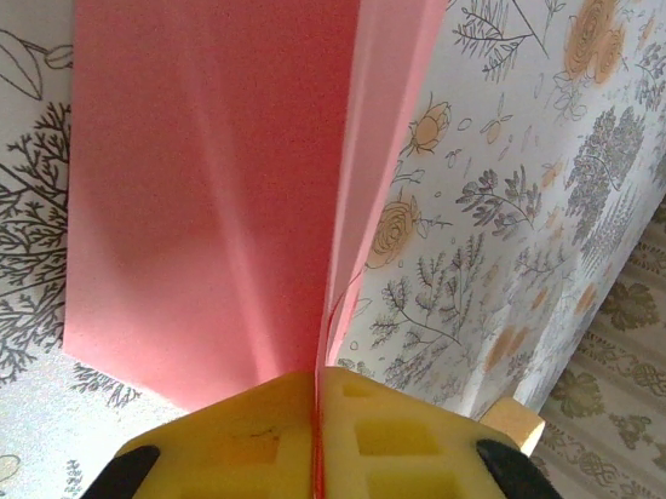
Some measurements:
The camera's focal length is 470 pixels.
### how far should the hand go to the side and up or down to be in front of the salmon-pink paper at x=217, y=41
19 mm to the left, 63 mm up

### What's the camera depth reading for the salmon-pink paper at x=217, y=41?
89 mm

